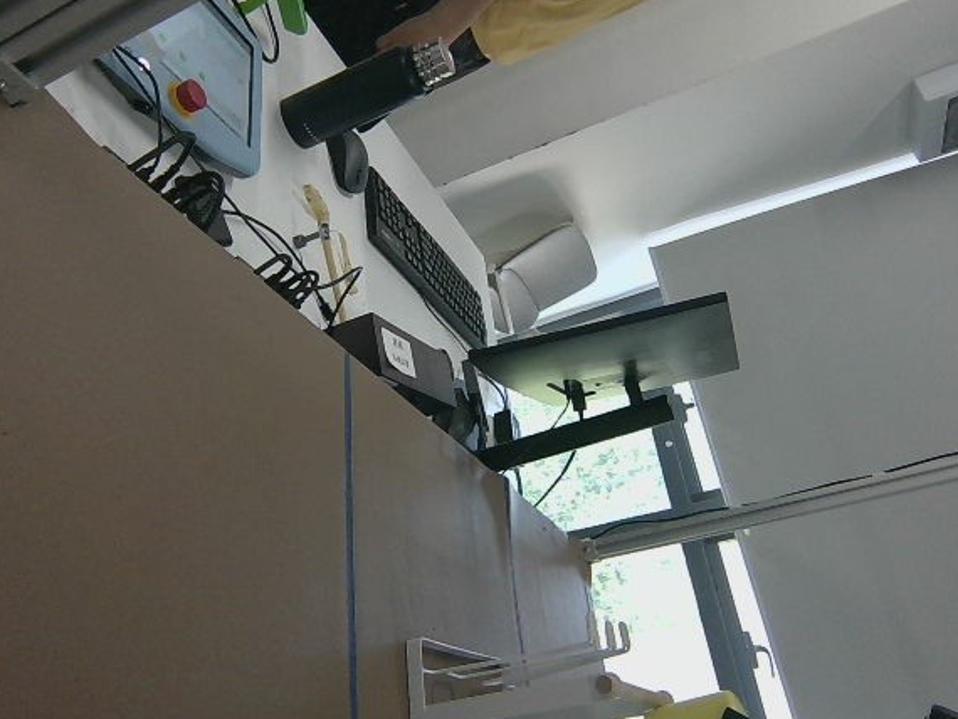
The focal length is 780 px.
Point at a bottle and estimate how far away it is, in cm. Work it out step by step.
Pixel: (357, 96)
Edges: (288, 130), (448, 52)
Span in the image = √((448 - 288)² + (130 - 52)²) = 178 px
Physical span ≈ 22.9 cm
Distance = focal length × physical span / span in the image = 780 × 22.9 / 178 = 100.3 cm
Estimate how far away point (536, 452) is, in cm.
119.7
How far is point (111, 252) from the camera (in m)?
0.48
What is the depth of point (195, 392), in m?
0.52
